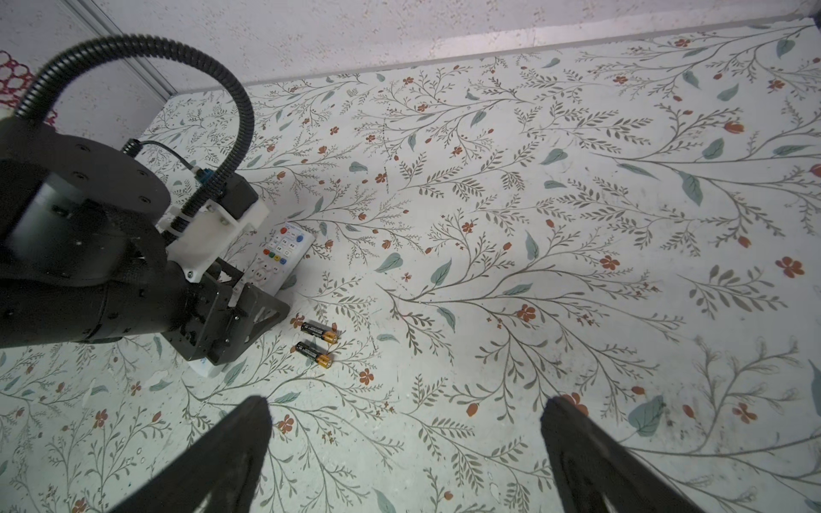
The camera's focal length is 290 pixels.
Along the gripper's pointing direction, how far is the fingertip plane from the remote control at (275, 262)? Report lengths in millimetres.
about 262 mm
right shift needed to reach the remote control at (275, 262)? Reply YES or NO.
NO
